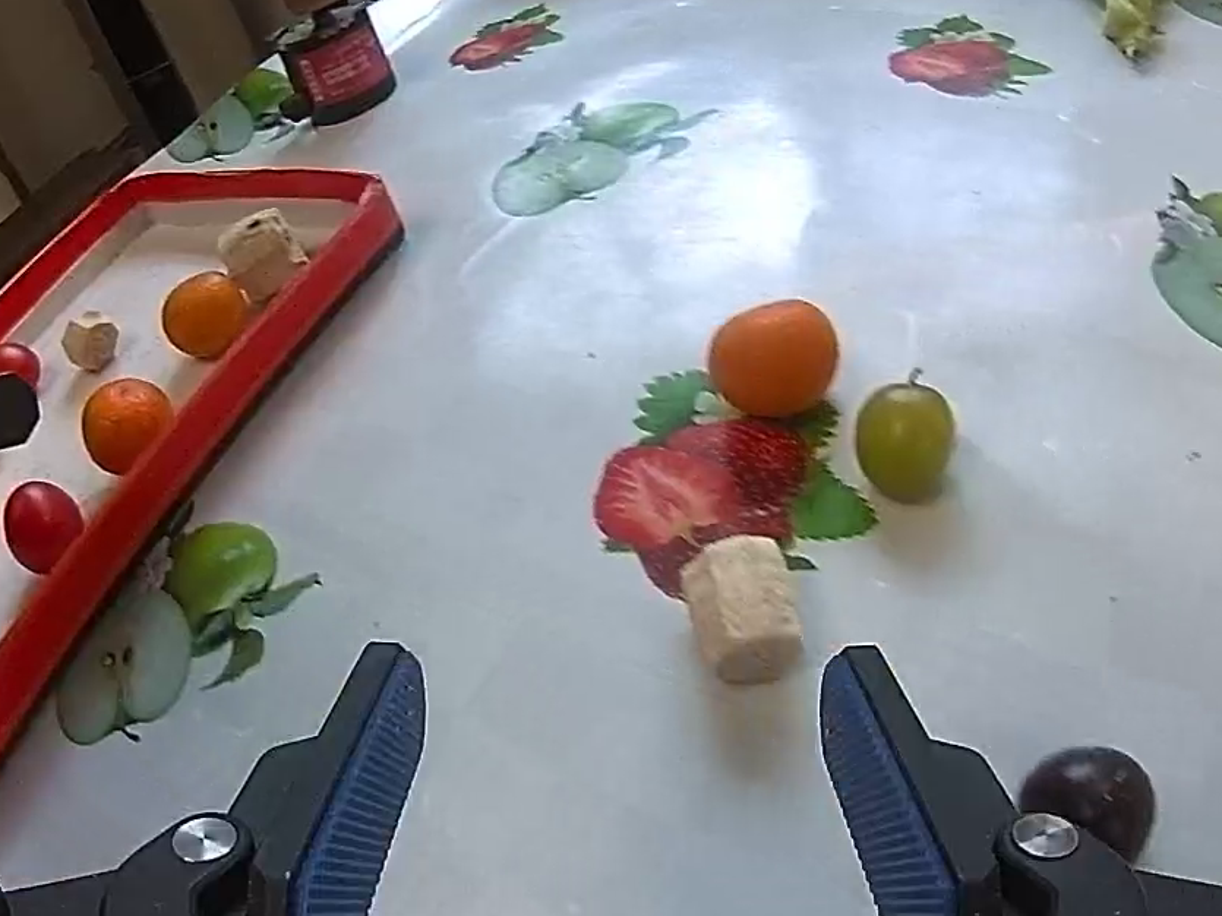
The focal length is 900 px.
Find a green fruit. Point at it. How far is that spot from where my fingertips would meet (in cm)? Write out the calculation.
Where the fingertips would meet: pixel (623, 679), depth: about 12.9 cm
Green fruit: pixel (906, 439), depth: about 20.8 cm
Ahead = object depth - fingertip depth = 20.8 - 12.9 = 7.9 cm
Right of the fingertips: about 6.8 cm
Down from the fingertips: about -3.4 cm
Straight-line distance = sqrt(ahead^2 + right^2 + down^2) = sqrt(7.9^2 + 6.8^2 + (-3.4)^2) = 11.0 cm
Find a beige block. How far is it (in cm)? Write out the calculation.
Pixel: (744, 607)
Edges: (724, 539), (765, 684)
Apparent span = sqrt((765 - 724)^2 + (684 - 539)^2) = 151 px
Actual span: about 3.3 cm
Depth = focal length * actual span / apparent span = 900 * 3.3 / 151 = 19.7 cm
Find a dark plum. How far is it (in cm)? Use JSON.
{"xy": [1092, 799], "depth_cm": 13.8}
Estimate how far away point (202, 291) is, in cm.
31.9
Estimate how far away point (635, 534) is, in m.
0.231
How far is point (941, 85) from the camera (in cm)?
35.0
